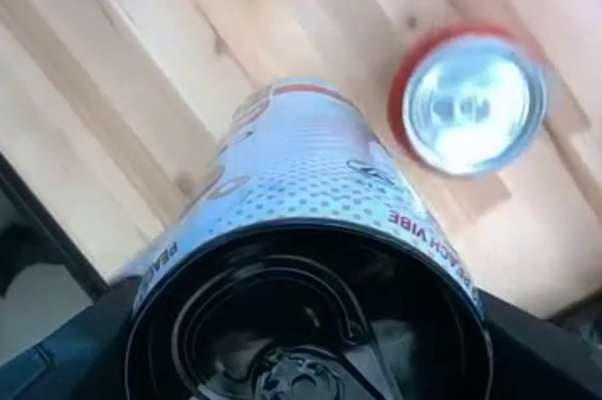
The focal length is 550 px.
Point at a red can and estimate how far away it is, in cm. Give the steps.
Pixel: (471, 101)
Endpoints: (412, 49), (518, 155)
Apparent size = √((518 - 412)² + (155 - 49)²) = 150 px
True size ≈ 6.0 cm
Depth = focal length · true size / apparent size = 550 · 6.0 / 150 = 22.0 cm
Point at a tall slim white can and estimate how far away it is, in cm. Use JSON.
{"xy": [293, 219], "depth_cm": 7.5}
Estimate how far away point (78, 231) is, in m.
0.414
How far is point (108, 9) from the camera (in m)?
0.360
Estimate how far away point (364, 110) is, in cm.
34.3
